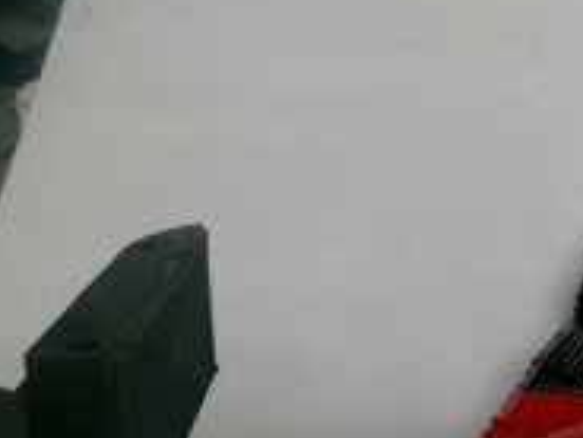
Give me the depth of the surface at 217,211. (Unit: meters) 0.180 meters
Please report the distance between the lens and the surface at 147,163. (Unit: meters) 0.192 meters
The surface at 578,163 — depth, in meters? 0.202 meters
